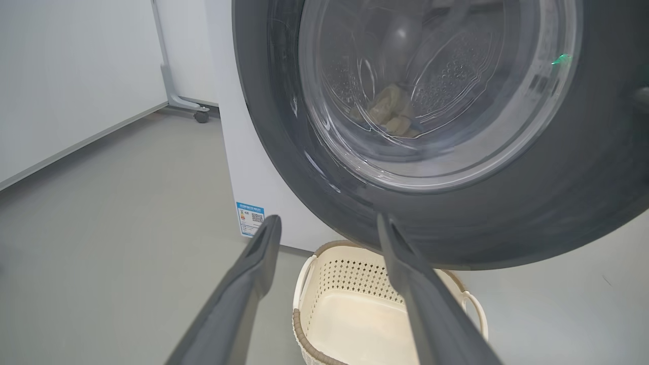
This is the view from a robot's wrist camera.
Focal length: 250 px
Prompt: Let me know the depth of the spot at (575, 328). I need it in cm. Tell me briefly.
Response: Somewhere near 50.1 cm.

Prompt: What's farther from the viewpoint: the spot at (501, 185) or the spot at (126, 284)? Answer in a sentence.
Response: The spot at (126, 284) is more distant.

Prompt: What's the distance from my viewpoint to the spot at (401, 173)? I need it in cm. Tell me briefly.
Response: 38.4 cm from the camera.

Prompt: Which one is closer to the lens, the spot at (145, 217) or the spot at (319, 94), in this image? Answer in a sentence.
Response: The closer one is the spot at (319, 94).

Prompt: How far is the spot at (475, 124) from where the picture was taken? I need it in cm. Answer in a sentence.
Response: I'd estimate 34.4 cm.

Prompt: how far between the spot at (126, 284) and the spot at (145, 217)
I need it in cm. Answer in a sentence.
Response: They're about 17.9 cm apart.

